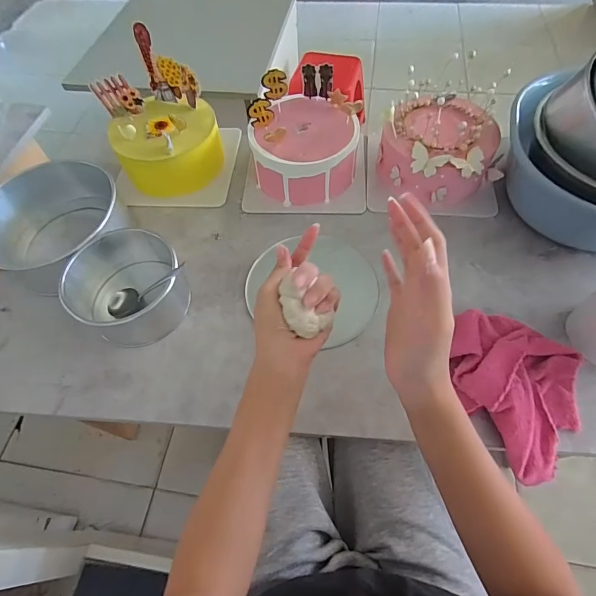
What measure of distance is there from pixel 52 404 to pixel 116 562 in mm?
265

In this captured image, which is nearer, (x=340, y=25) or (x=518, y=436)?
(x=518, y=436)

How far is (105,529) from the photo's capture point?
0.82m

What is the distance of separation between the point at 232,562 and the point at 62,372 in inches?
13.79

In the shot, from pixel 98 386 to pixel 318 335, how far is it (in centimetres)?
33.3

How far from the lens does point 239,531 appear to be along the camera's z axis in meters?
0.29

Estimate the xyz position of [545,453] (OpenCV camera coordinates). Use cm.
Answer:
(27.6, 17.4, 41.4)

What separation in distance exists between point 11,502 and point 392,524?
0.87 metres

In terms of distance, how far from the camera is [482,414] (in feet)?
1.45

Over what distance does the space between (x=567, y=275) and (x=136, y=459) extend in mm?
942

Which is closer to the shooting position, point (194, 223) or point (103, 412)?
point (103, 412)

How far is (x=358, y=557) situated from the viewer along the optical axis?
44.0 cm

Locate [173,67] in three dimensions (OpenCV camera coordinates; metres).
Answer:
(-0.202, -0.372, 0.598)

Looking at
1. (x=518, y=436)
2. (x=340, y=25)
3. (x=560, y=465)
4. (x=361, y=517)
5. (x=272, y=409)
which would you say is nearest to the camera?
(x=272, y=409)

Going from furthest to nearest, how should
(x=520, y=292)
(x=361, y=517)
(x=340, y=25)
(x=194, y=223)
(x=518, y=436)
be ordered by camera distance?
1. (x=340, y=25)
2. (x=194, y=223)
3. (x=520, y=292)
4. (x=361, y=517)
5. (x=518, y=436)

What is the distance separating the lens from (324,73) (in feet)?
1.94

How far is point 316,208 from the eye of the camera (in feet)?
2.04

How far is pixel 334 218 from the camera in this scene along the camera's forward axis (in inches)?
23.90

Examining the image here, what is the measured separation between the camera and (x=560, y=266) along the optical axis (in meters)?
0.54

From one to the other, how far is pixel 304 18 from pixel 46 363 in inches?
84.79

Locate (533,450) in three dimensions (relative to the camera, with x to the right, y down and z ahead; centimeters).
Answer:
(26.3, 17.0, 41.3)

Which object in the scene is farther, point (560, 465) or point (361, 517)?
point (560, 465)

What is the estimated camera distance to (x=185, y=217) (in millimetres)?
628
